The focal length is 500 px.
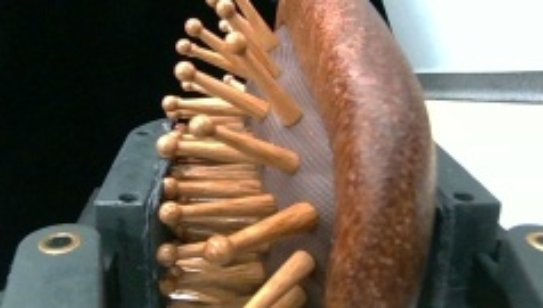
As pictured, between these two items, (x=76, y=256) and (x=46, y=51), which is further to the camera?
(x=46, y=51)

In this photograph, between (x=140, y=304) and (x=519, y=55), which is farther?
(x=519, y=55)

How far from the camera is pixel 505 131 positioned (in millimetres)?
461

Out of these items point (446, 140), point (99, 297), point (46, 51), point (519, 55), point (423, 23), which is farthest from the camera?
point (423, 23)

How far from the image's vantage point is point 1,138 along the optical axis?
1.12 meters

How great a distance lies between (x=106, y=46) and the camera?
4.067 feet

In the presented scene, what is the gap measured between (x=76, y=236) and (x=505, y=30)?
1594 millimetres

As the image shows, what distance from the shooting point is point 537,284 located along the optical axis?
68 millimetres

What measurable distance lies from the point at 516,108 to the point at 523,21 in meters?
1.07

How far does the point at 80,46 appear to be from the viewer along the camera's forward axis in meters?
1.20

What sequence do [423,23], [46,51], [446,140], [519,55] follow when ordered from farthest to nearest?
[423,23], [519,55], [46,51], [446,140]

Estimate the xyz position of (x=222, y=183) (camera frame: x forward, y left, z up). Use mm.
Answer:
(92, 9, -5)

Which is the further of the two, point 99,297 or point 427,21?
point 427,21

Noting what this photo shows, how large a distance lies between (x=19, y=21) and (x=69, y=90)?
0.20 meters

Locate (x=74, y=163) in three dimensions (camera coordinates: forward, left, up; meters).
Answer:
(1.232, 0.505, -0.023)

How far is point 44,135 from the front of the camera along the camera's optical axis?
117.7 cm

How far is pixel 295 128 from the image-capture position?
0.09 metres

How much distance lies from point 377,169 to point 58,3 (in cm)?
125.8

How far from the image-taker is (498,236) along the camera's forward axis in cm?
8.1

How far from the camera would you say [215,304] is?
85mm

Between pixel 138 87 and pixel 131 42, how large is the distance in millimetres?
123

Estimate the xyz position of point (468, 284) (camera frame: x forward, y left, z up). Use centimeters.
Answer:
(8.3, -3.1, -2.1)
